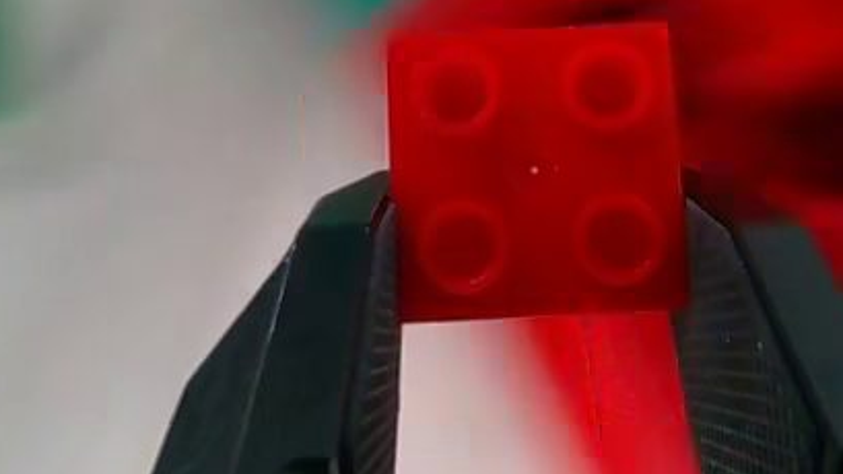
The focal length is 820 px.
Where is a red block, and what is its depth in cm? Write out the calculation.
Position in the image: (532, 139)
Opposite edges: (392, 179), (678, 164)
Apparent size = √((678 − 392)² + (179 − 164)²) = 286 px
Physical size ≈ 3.0 cm
Depth = focal length × physical size / apparent size = 820 × 3.0 / 286 = 8.6 cm
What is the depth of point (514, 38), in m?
0.088
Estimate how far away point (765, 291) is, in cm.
6.7
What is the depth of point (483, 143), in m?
0.087
